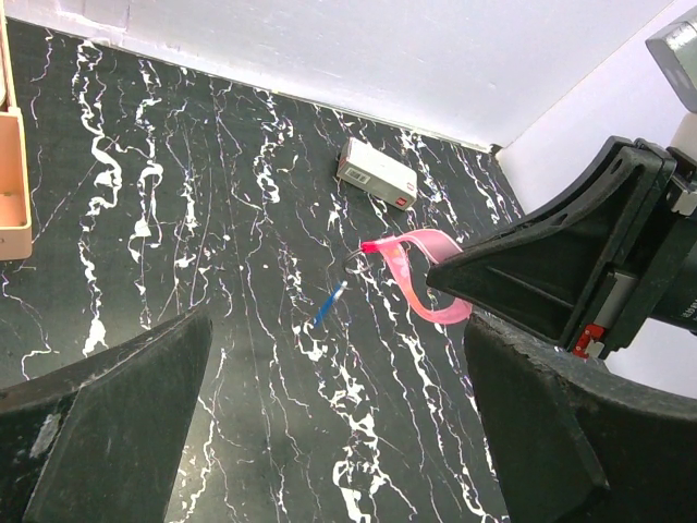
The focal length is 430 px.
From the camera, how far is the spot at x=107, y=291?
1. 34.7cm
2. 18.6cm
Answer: 1
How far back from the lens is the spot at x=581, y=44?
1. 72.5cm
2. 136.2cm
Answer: 1
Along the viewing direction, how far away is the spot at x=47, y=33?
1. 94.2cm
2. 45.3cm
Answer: 2
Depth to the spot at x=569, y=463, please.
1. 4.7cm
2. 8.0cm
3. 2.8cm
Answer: 2
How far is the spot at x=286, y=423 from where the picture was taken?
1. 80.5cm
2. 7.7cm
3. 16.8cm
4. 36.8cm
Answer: 4
